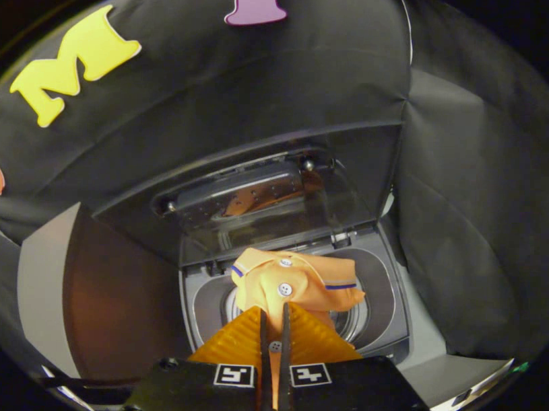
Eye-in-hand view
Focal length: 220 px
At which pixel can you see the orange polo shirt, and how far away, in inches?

(x=293, y=283), 5.8 inches

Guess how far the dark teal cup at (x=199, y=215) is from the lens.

I don't see the dark teal cup anywhere in the frame.

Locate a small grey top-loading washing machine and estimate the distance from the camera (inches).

(x=387, y=291), 10.8 inches

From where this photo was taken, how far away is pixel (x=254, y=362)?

From the look of it, pixel (x=254, y=362) is 2.7 inches from the camera.

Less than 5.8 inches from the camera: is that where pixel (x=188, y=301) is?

No

